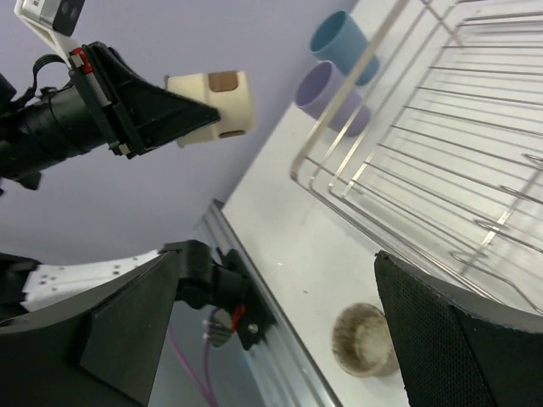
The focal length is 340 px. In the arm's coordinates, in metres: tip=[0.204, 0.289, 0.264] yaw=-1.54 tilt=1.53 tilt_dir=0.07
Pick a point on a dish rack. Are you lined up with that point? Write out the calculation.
Dish rack: at (438, 181)
Spot straight below the gripper: (485, 348)
Gap right in the image ≈ 0.014 m (measured parallel to the ground, though from here the point appears left of the landing spot)
Gap up in the image ≈ 0.183 m
Image right, in the arm's axes = (cos(yaw), sin(yaw)) = (cos(-1.54), sin(-1.54)) = (0.031, -1.000)
Image up, in the arm's axes = (-sin(yaw), cos(yaw)) = (1.000, 0.031)
Move = gap right × image right + gap up × image up = 0.014 × (0.031, -1.000) + 0.183 × (1.000, 0.031) = (0.183, -0.008) m
Target = tip + move = (0.204, 0.289) + (0.183, -0.008) = (0.387, 0.281) m
Length of the move = √(0.183² + (-0.008)²) = 0.183 m
Lined up (within 0.02 m)? 0.183 ≥ 0.02, so no
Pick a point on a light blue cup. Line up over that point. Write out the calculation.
Light blue cup: at (338, 41)
Spot straight below the gripper: (485, 348)
Gap right in the image ≈ -0.021 m
Gap up in the image ≈ 0.417 m
Image right, in the arm's axes = (cos(yaw), sin(yaw)) = (cos(-1.54), sin(-1.54)) = (0.031, -1.000)
Image up, in the arm's axes = (-sin(yaw), cos(yaw)) = (1.000, 0.031)
Move = gap right × image right + gap up × image up = -0.021 × (0.031, -1.000) + 0.417 × (1.000, 0.031) = (0.416, 0.034) m
Target = tip + move = (0.204, 0.289) + (0.416, 0.034) = (0.620, 0.323) m
Length of the move = √(0.416² + 0.034²) = 0.417 m
Lined up to begin with (within 0.02 m)? 0.417 ≥ 0.02, so no
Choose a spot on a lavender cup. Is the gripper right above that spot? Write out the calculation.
Lavender cup: at (331, 82)
Spot straight below the gripper: (485, 348)
Gap right in the image ≈ -0.043 m
Gap up in the image ≈ 0.333 m
Image right, in the arm's axes = (cos(yaw), sin(yaw)) = (cos(-1.54), sin(-1.54)) = (0.031, -1.000)
Image up, in the arm's axes = (-sin(yaw), cos(yaw)) = (1.000, 0.031)
Move = gap right × image right + gap up × image up = -0.043 × (0.031, -1.000) + 0.333 × (1.000, 0.031) = (0.332, 0.053) m
Target = tip + move = (0.204, 0.289) + (0.332, 0.053) = (0.536, 0.342) m
Length of the move = √(0.332² + 0.053²) = 0.336 m
Lined up (within 0.02 m)? 0.336 ≥ 0.02, so no
